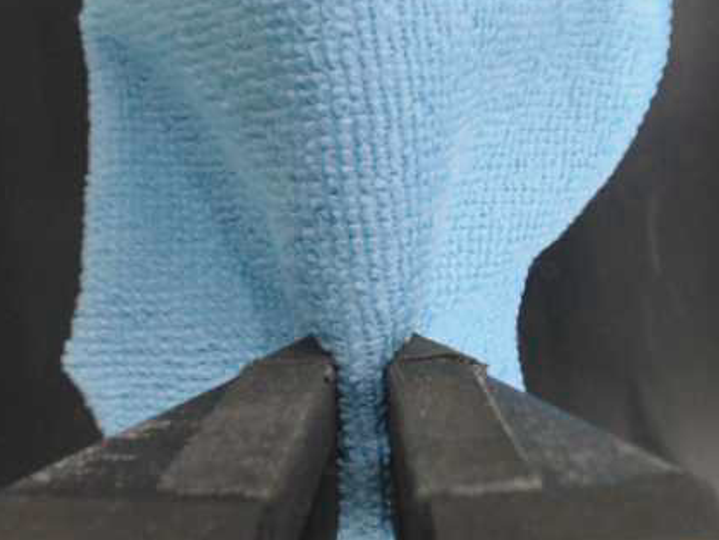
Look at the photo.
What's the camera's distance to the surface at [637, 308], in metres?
0.332

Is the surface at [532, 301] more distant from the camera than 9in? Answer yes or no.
yes

